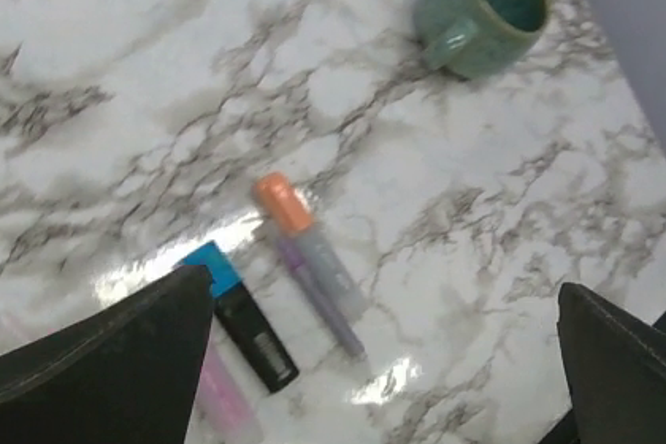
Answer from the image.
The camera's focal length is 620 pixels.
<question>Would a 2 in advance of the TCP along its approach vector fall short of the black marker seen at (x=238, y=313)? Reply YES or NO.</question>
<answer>YES</answer>
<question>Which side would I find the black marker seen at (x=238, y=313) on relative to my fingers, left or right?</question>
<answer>left</answer>
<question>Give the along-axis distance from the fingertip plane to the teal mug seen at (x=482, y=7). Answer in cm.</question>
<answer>36.6 cm</answer>
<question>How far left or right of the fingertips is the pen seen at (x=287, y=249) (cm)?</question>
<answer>7.6 cm to the left</answer>
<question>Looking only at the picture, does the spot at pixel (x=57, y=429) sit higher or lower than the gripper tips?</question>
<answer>lower</answer>
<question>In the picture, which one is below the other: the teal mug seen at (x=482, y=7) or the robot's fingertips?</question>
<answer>the robot's fingertips</answer>
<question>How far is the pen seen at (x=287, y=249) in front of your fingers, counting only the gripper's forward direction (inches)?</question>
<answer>7.0 in</answer>
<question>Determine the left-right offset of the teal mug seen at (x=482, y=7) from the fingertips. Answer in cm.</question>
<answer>6.7 cm to the right</answer>
